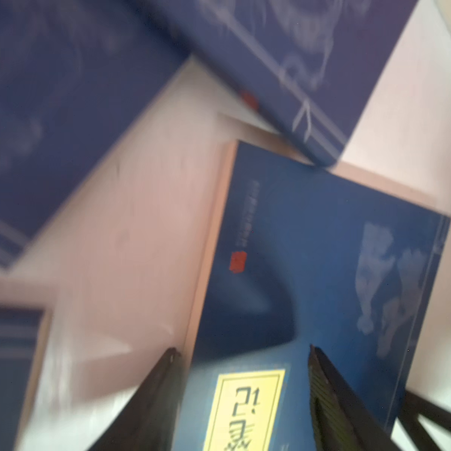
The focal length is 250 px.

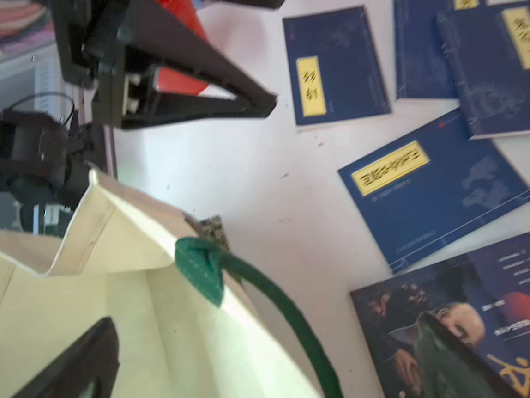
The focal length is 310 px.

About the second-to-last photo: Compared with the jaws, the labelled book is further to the right in the image.
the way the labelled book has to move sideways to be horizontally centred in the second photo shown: left.
